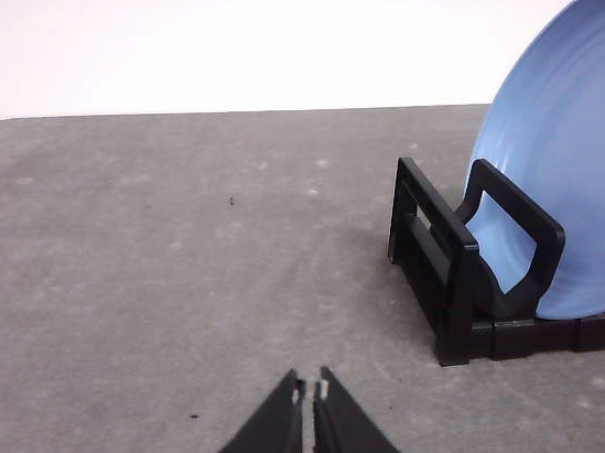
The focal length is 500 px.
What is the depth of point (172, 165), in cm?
53.7
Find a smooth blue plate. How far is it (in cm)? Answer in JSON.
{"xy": [564, 126], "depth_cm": 32.8}
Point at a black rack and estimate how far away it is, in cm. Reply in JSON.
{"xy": [478, 322], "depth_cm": 28.1}
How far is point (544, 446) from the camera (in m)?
0.24
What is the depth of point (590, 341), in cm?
28.7
